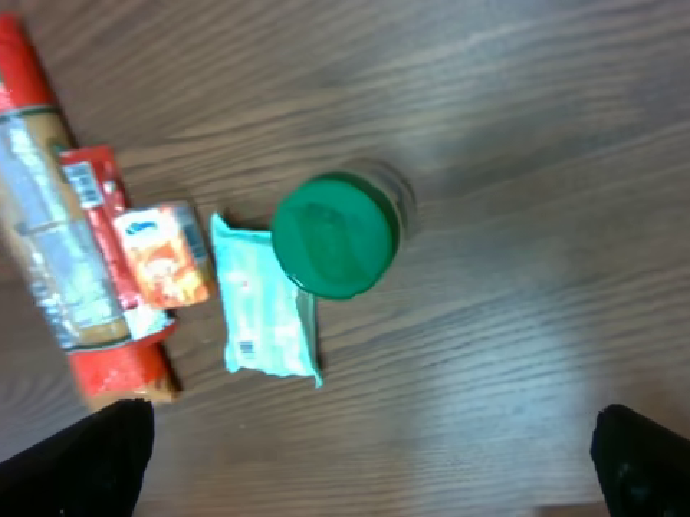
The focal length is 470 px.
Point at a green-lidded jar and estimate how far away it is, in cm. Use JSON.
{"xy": [344, 216], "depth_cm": 23.8}
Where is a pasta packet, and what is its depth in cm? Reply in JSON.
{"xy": [270, 320], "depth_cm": 33.7}
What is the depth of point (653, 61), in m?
0.259
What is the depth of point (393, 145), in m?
0.304
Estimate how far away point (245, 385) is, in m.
0.389
